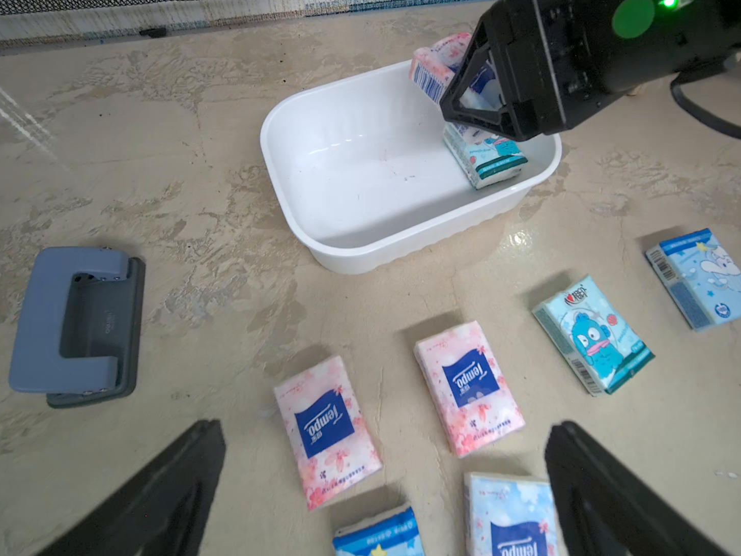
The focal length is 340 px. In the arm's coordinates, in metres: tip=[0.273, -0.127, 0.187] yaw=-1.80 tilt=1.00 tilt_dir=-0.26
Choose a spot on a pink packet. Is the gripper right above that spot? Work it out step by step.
Pink packet: at (337, 457)
Spot straight below the gripper: (375, 447)
Error right in the image ≈ -0.023 m
Error up in the image ≈ -0.005 m
Image right, in the arm's axes = (cos(yaw), sin(yaw)) = (cos(-1.80), sin(-1.80)) = (-0.227, -0.974)
Image up, in the arm's axes = (-sin(yaw), cos(yaw)) = (0.974, -0.227)
Move = error right * image right + error up * image up = -0.023 * (-0.227, -0.974) + (-0.005) * (0.974, -0.227) = (0.000, 0.024) m
Target = tip + move = (0.273, -0.127) + (0.000, 0.024) = (0.273, -0.103) m
Distance to move = sqrt(0.000^2 + 0.024^2) = 0.024 m
Lined up (within 0.02 m)? 0.024 >= 0.02, so no
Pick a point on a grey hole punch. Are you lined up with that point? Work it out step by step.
Grey hole punch: at (76, 344)
Spot straight below the gripper: (375, 447)
Error right in the image ≈ -0.223 m
Error up in the image ≈ 0.062 m
Image right, in the arm's axes = (cos(yaw), sin(yaw)) = (cos(-1.80), sin(-1.80)) = (-0.227, -0.974)
Image up, in the arm's axes = (-sin(yaw), cos(yaw)) = (0.974, -0.227)
Move = error right * image right + error up * image up = -0.223 * (-0.227, -0.974) + 0.062 * (0.974, -0.227) = (0.111, 0.203) m
Target = tip + move = (0.273, -0.127) + (0.111, 0.203) = (0.384, 0.076) m
Distance to move = sqrt(0.111^2 + 0.203^2) = 0.231 m
Lined up (within 0.02 m)? 0.231 >= 0.02, so no
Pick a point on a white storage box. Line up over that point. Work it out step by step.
White storage box: at (374, 192)
Spot straight below the gripper: (375, 447)
Error right in the image ≈ -0.004 m
Error up in the image ≈ 0.205 m
Image right, in the arm's axes = (cos(yaw), sin(yaw)) = (cos(-1.80), sin(-1.80)) = (-0.227, -0.974)
Image up, in the arm's axes = (-sin(yaw), cos(yaw)) = (0.974, -0.227)
Move = error right * image right + error up * image up = -0.004 * (-0.227, -0.974) + 0.205 * (0.974, -0.227) = (0.201, -0.043) m
Target = tip + move = (0.273, -0.127) + (0.201, -0.043) = (0.474, -0.170) m
Distance to move = sqrt(0.201^2 + (-0.043)^2) = 0.206 m
Already lined up (within 0.02 m)? 0.206 >= 0.02, so no
